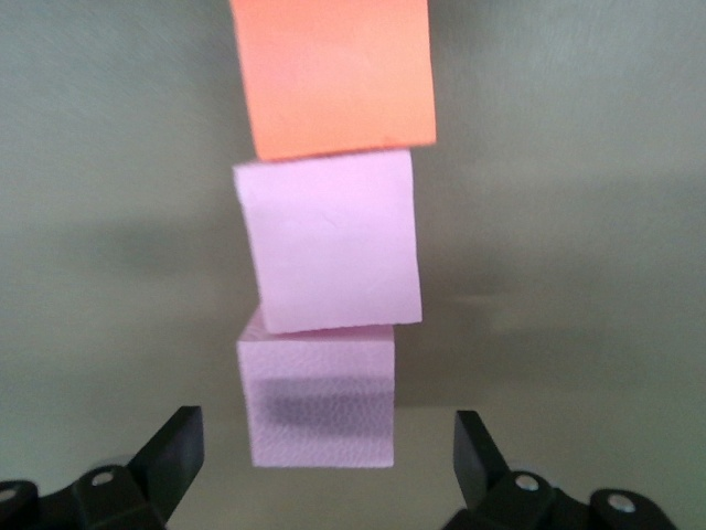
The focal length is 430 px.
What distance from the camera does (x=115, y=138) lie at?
0.648 feet

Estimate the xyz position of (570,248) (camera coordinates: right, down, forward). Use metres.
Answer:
(0.104, -0.010, 0.207)

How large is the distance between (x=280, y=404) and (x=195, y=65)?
0.488 ft

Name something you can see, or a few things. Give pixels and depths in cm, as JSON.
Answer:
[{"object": "orange block", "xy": [337, 72], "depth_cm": 12.8}]

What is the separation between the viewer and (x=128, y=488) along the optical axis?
0.100 meters

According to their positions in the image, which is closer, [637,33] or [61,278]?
[637,33]

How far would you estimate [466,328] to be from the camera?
0.223 m

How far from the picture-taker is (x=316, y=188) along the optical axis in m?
0.140

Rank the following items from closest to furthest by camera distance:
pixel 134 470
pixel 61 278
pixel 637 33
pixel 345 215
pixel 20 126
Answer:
pixel 134 470
pixel 345 215
pixel 637 33
pixel 20 126
pixel 61 278

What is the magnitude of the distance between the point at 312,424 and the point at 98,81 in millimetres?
176

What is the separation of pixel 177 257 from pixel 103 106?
0.076 metres

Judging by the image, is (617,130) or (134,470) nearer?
(134,470)

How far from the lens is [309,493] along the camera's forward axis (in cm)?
26.1

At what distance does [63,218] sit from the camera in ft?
0.692

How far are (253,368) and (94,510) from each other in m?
0.073

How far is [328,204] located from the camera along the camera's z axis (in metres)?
0.142

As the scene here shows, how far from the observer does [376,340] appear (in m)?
0.154

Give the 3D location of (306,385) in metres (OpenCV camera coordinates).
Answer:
(-0.019, 0.044, 0.161)
